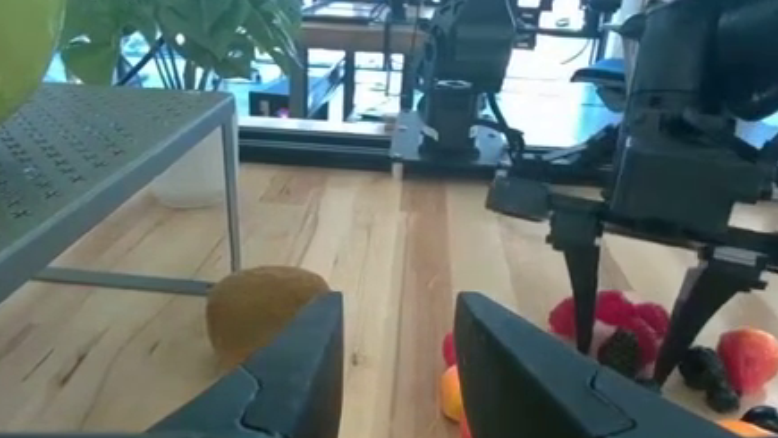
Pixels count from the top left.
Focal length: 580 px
Of the two sideways gaps around the knobbly blackberry located at (621, 353), is the gap to the left border the larger one?

Yes.

If someone blew on the red strawberry located at (651, 315) from the side facing the middle of the photo, which way would it drift in the image, right or left?

Right.

